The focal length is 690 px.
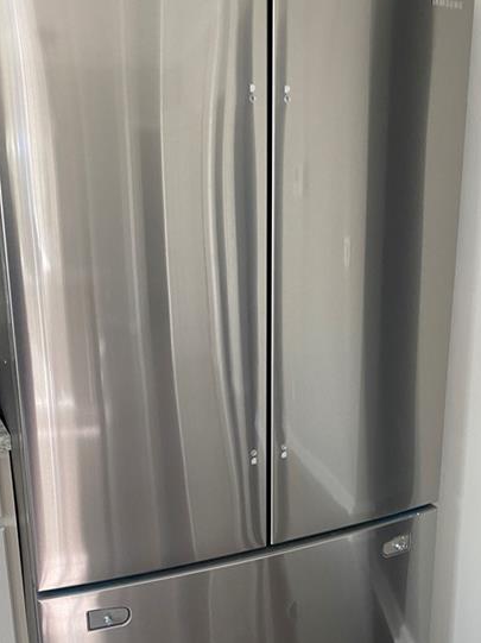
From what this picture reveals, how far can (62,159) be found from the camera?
1123 millimetres

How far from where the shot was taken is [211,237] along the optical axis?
1229 mm

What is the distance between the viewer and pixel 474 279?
1.60m

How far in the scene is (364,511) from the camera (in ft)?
4.92

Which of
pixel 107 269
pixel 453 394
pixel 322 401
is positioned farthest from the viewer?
pixel 453 394

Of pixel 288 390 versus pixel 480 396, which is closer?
pixel 288 390

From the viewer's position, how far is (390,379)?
1471 millimetres

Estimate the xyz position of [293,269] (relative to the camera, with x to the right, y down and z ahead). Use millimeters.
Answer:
(101, -97, 1310)

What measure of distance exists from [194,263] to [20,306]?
0.30 m

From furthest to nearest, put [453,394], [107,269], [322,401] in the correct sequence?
[453,394]
[322,401]
[107,269]

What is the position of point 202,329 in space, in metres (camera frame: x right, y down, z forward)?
(-0.07, 0.02, 1.25)

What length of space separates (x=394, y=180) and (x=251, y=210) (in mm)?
331

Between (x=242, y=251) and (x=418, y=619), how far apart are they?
103 cm

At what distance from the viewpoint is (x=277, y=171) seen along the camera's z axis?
1.26 metres

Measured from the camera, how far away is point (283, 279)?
4.27 feet

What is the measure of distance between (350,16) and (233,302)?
560mm

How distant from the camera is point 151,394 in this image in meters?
1.24

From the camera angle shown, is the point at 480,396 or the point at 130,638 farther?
the point at 480,396

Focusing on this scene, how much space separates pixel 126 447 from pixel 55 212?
1.38 ft

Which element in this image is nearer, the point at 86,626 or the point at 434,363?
the point at 86,626

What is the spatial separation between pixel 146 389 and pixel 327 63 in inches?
26.4

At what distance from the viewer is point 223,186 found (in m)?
1.22

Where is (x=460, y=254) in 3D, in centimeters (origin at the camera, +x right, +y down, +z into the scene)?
(52, -16, 162)
